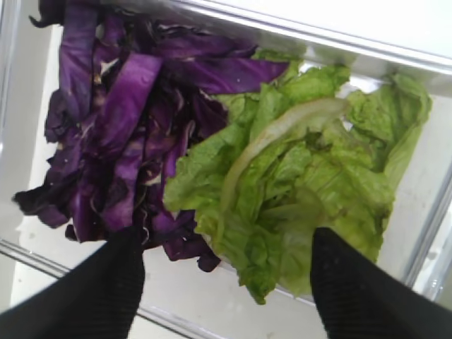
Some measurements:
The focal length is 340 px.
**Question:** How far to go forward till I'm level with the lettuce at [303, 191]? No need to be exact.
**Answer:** 45 mm

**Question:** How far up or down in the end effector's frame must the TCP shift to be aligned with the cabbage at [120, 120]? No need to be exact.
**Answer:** Up: 29 mm

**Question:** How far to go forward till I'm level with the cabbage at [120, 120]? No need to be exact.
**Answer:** 70 mm

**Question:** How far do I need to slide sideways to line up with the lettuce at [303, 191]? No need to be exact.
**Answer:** Right: 36 mm

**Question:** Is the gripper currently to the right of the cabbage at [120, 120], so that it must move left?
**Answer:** Yes

